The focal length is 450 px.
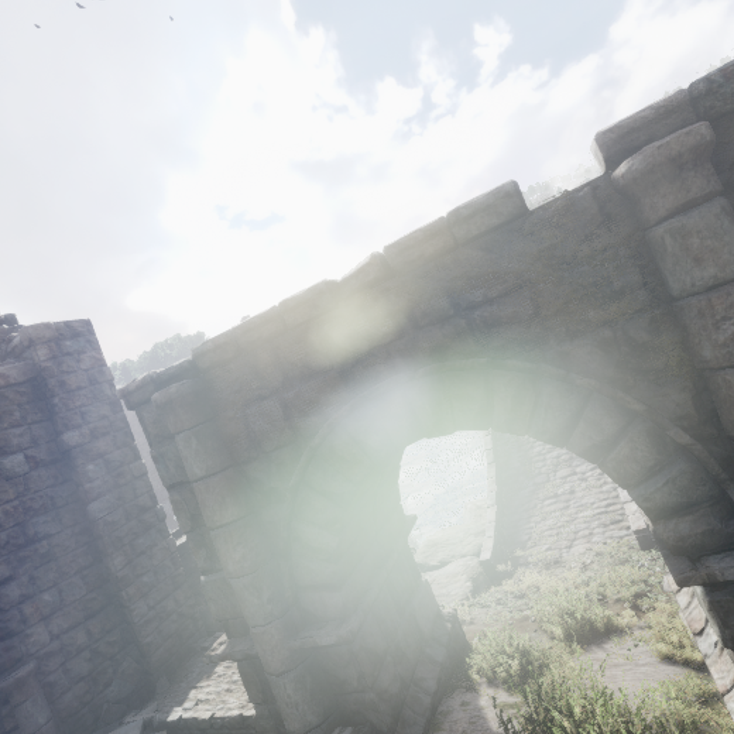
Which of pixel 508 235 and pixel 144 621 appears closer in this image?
pixel 508 235

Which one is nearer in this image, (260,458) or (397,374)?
(397,374)

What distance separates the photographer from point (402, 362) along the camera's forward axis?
4772 millimetres

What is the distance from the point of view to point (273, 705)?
606 cm

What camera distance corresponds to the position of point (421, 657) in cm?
676

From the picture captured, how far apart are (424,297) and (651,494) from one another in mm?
2764

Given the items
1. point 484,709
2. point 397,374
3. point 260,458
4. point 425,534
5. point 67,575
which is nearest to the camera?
point 397,374

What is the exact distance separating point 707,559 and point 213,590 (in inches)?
220

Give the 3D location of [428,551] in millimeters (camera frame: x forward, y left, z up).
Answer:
(14324, -1929, -5797)

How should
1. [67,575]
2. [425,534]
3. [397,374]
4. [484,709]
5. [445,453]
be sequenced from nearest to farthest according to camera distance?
[397,374] → [484,709] → [67,575] → [425,534] → [445,453]

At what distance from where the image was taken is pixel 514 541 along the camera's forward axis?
1340cm

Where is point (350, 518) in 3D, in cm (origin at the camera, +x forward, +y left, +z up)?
(559, 20, -187)

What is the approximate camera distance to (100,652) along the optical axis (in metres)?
8.26

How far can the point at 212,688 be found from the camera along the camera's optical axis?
306 inches

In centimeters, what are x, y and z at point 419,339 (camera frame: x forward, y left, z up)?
(467, -55, 29)

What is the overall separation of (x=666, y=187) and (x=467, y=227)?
1.59m

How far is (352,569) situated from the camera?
5.76 meters

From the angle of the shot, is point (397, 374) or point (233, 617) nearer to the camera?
point (397, 374)

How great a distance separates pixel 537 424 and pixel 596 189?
7.12 feet

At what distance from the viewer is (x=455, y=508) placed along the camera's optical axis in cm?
2200

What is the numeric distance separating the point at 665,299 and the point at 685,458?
139 cm

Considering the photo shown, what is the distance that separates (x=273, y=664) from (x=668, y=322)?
18.6ft

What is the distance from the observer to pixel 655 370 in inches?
157
